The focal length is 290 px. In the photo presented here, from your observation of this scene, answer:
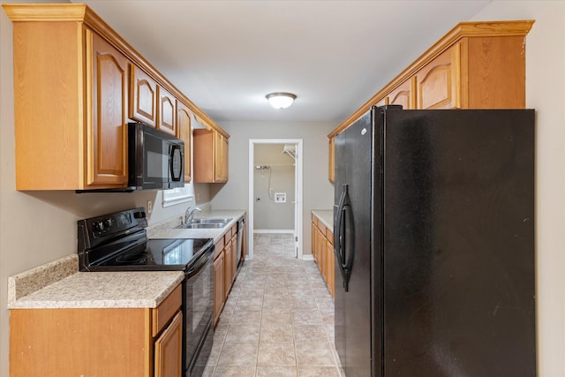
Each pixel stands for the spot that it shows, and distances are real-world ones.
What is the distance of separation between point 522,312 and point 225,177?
3.93 metres

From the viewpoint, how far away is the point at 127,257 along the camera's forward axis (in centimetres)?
187

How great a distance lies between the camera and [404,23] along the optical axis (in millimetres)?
1810

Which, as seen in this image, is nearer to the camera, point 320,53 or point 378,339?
point 378,339

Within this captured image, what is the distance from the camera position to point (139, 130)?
164cm

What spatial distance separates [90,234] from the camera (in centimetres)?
171

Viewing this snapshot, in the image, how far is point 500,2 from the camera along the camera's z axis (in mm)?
1550

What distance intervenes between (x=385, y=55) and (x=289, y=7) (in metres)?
0.99

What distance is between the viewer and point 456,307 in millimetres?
1343

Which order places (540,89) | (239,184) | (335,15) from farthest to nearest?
(239,184) → (335,15) → (540,89)

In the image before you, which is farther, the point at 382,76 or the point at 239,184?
the point at 239,184

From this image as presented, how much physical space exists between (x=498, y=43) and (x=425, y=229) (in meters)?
0.98

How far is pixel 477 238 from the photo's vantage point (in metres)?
1.34

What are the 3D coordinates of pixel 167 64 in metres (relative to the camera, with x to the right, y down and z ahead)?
(-0.96, -1.03, 2.44)

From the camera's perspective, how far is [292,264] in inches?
187

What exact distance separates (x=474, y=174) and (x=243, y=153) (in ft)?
13.0

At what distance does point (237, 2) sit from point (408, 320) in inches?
72.7

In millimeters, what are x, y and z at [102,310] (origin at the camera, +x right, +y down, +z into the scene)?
(-763, 517, 1244)

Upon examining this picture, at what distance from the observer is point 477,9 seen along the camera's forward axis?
1652mm

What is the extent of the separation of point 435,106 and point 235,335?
2.34m

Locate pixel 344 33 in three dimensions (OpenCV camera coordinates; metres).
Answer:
(0.41, -1.02, 1.92)

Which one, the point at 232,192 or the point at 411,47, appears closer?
the point at 411,47

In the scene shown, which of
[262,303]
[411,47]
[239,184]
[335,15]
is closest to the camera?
[335,15]
